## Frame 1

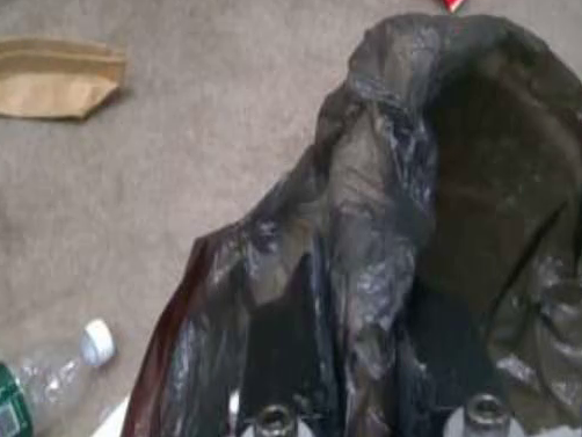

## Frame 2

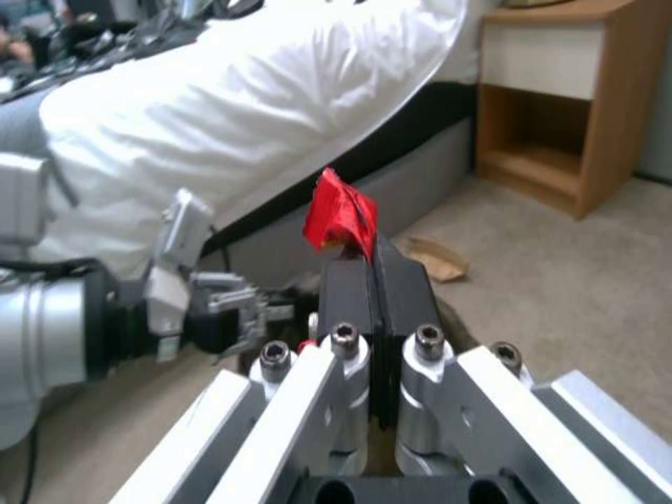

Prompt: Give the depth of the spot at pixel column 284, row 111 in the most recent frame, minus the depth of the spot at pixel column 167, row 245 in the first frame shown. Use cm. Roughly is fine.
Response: 16 centimetres

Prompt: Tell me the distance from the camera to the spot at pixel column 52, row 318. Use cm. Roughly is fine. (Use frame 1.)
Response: Approximately 60 centimetres

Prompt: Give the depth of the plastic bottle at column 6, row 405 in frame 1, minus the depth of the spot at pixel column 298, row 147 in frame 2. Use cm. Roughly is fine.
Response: -41 centimetres

